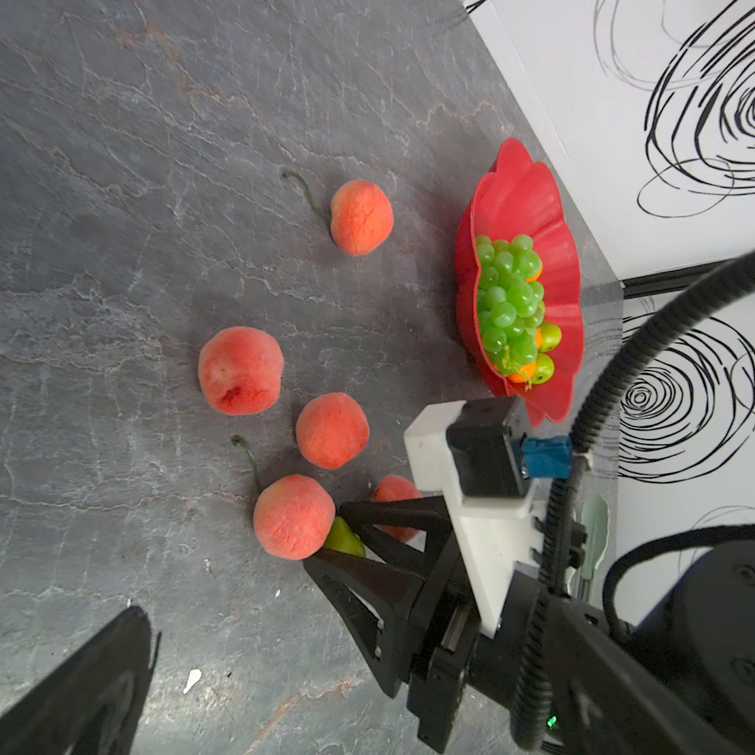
Operator: Do I correct left or right to get aligned with the scalloped glossy red bowl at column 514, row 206?
Robot: Right
Operator: Do I correct left or right to get aligned with the peach at column 242, row 355?
Robot: Left
Operator: please estimate depth for the peach at column 242, row 355
Round it.
Robot: 20 cm
Operator: Please tell me if, in the camera image, the end effector must shift up or down to be aimed at the scalloped glossy red bowl.
Robot: Up
Operator: For the peach at column 242, row 355, give the up-or-down offset from the gripper's boresight in the wrist image. Round it.
Robot: Up by 1 cm
Operator: How far must the end effector move forward until its tips are level with the scalloped glossy red bowl? Round it.
Robot: 41 cm
